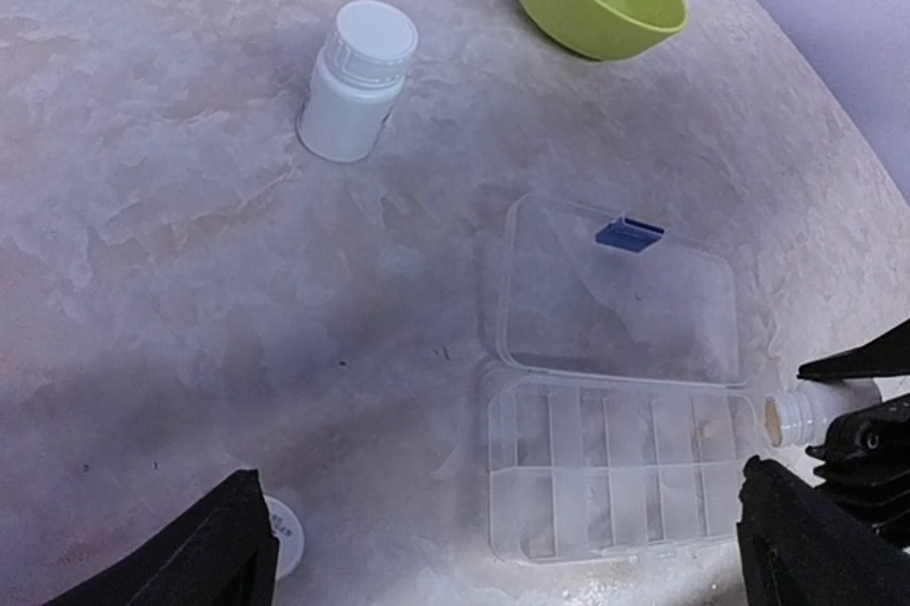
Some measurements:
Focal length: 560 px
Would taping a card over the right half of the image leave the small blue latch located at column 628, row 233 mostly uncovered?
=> No.
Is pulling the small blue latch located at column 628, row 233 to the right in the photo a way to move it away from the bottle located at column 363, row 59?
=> Yes.
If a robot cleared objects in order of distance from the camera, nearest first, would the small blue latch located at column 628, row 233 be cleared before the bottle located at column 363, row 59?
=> No.
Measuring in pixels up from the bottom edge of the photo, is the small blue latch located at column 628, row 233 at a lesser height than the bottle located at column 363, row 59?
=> Yes.
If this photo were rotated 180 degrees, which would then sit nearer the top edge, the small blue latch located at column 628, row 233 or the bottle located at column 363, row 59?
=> The small blue latch.
